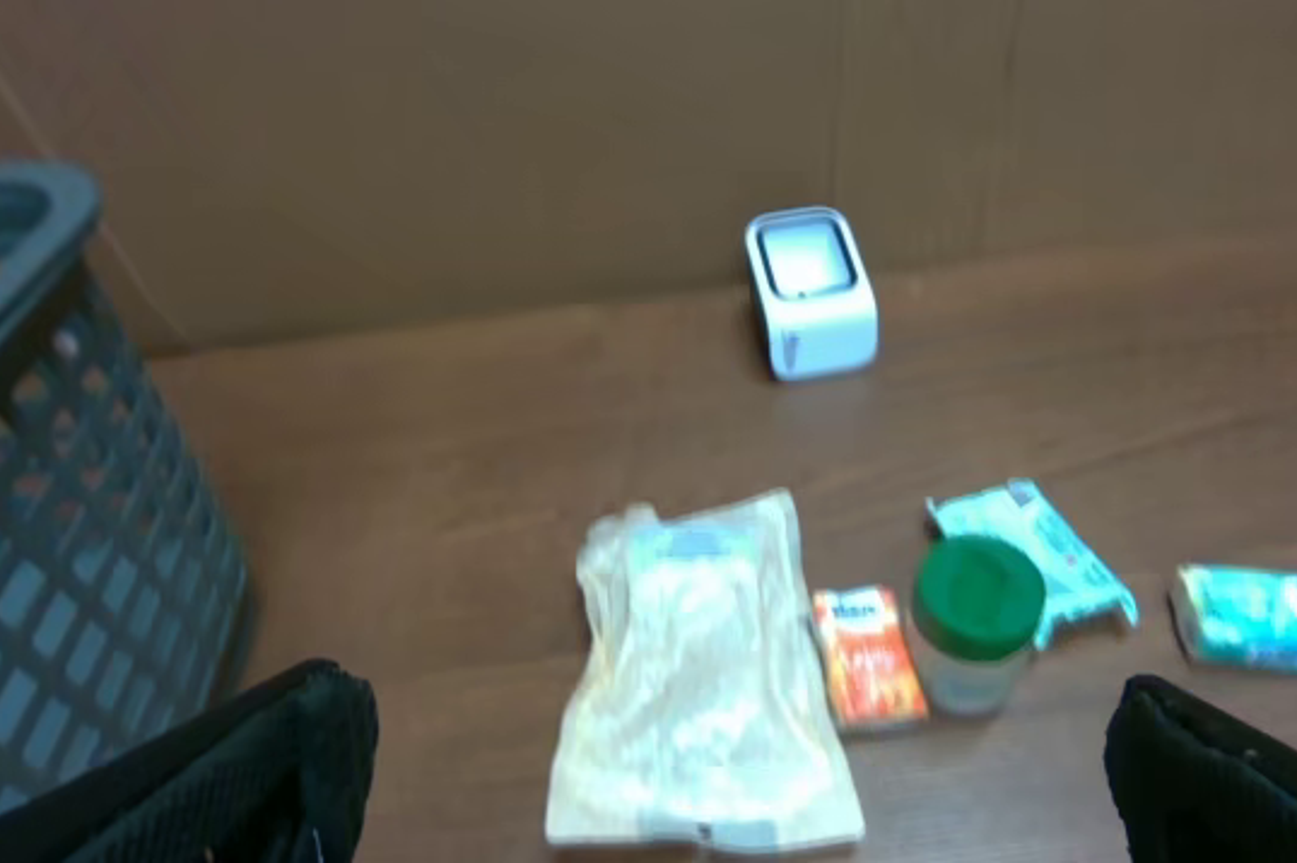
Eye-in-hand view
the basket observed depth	13.9 in
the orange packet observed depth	16.9 in
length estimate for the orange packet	3.1 in
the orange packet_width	1.8 in
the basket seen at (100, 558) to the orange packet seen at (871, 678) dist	15.0 in
